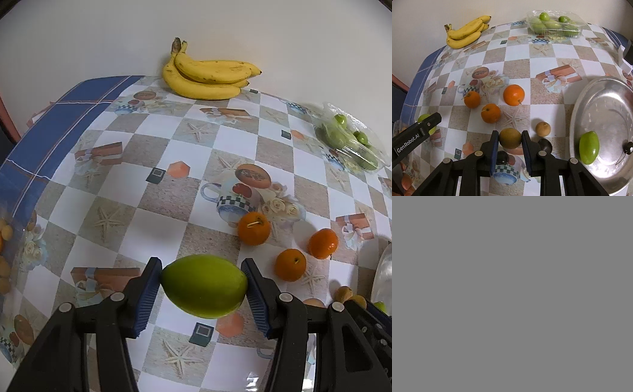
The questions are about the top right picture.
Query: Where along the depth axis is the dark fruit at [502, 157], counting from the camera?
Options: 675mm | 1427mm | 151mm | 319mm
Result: 151mm
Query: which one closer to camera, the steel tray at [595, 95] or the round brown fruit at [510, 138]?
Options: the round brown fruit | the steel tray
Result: the round brown fruit
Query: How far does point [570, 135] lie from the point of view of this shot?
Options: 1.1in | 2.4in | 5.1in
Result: 5.1in
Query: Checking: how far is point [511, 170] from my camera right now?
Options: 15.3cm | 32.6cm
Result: 15.3cm
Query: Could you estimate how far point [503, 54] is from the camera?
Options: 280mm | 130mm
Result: 280mm
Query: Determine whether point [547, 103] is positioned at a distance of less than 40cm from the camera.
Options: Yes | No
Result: Yes
